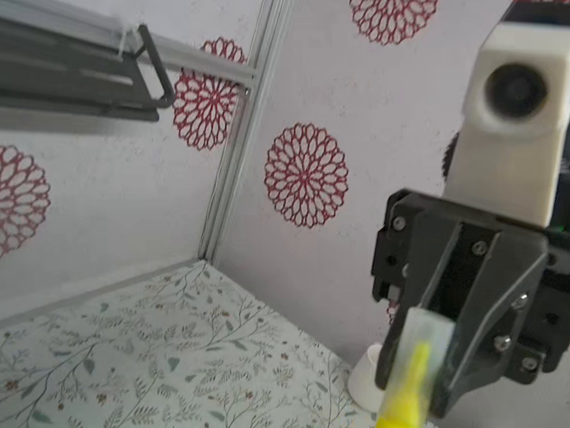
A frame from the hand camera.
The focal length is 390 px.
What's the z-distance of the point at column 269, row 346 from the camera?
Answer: I'd say 75.9cm.
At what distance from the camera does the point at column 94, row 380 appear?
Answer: That's 57.9cm.
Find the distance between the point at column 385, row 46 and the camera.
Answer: Estimated at 73.7cm.
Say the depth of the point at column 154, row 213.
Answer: It's 83.8cm away.
